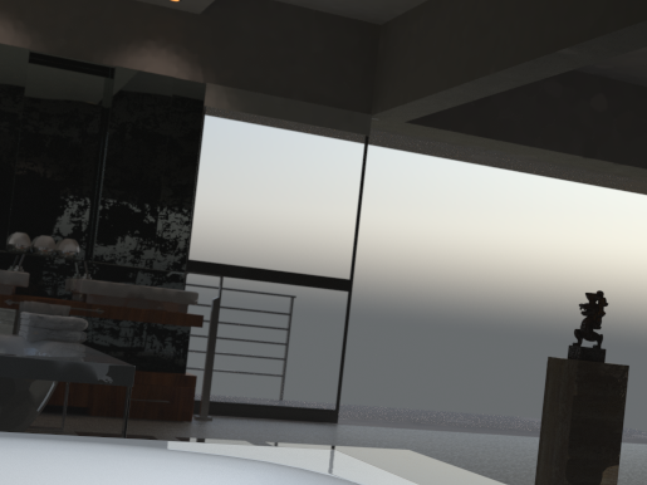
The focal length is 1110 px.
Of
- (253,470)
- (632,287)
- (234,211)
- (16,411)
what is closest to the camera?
(253,470)

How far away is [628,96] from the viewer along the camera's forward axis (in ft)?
12.9

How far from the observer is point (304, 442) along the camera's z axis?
3507 mm

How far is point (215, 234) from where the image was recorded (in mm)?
3434

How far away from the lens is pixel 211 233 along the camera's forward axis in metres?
3.43

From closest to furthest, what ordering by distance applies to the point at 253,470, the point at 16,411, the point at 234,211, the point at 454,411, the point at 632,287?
the point at 253,470, the point at 16,411, the point at 234,211, the point at 454,411, the point at 632,287

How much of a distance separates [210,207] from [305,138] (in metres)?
0.38

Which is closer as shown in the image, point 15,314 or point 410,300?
point 15,314

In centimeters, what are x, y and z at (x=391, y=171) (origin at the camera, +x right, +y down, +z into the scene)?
(22, -23, 363)

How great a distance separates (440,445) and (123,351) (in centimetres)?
108

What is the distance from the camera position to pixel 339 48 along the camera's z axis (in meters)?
3.58

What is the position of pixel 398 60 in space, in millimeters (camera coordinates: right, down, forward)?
(247, -589, 3650)

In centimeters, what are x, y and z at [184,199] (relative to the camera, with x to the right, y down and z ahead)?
(-41, -13, 341)

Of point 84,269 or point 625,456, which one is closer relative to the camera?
point 84,269

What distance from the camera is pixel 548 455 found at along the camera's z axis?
3.80m

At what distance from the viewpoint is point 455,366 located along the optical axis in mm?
3689

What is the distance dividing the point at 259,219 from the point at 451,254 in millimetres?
665

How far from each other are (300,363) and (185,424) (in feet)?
1.31

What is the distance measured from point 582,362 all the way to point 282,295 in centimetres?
113

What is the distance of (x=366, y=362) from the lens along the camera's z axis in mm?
3584

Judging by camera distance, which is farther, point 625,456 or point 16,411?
point 625,456

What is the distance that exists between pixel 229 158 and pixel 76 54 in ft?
1.72

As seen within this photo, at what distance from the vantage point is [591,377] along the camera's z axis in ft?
12.7
